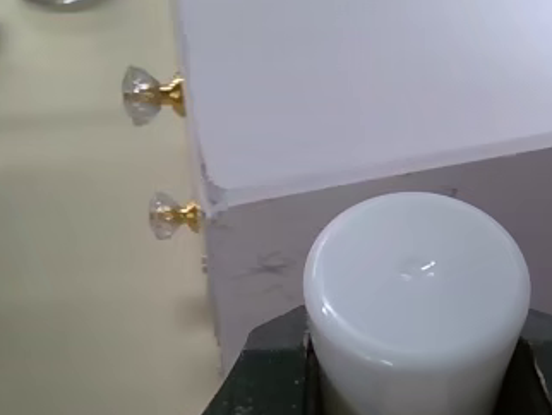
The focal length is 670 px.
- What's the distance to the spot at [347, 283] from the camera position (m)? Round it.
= 0.07
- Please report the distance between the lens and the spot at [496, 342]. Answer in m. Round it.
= 0.07
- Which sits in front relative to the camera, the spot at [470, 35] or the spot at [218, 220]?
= spot at [218, 220]
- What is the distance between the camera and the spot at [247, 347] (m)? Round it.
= 0.08
